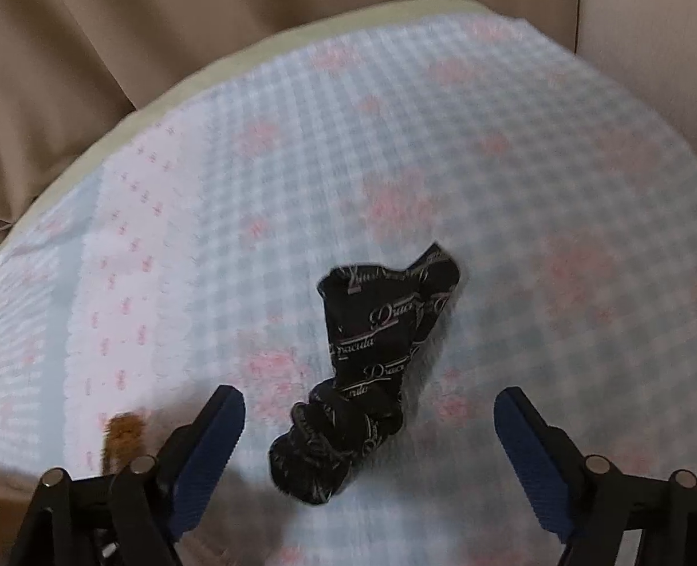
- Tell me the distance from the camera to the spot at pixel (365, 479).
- Roughly 14.6 centimeters.
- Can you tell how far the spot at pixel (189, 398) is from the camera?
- Roughly 19.5 centimeters.
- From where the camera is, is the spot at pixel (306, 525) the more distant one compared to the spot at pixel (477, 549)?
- Yes.
